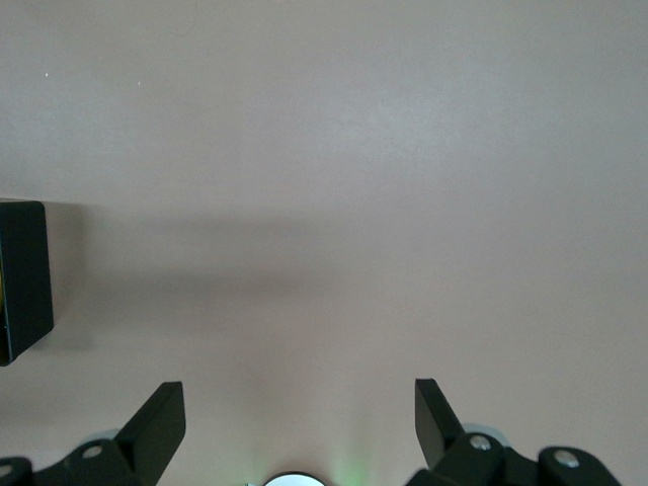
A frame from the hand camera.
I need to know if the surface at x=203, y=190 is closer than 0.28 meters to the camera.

no

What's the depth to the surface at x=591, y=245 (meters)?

about 0.618 meters

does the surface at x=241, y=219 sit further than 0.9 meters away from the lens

no

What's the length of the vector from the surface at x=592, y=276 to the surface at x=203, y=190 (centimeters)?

about 64.0 centimeters

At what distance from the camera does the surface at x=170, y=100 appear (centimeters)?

about 58.9 centimeters

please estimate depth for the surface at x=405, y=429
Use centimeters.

about 69.5 centimeters

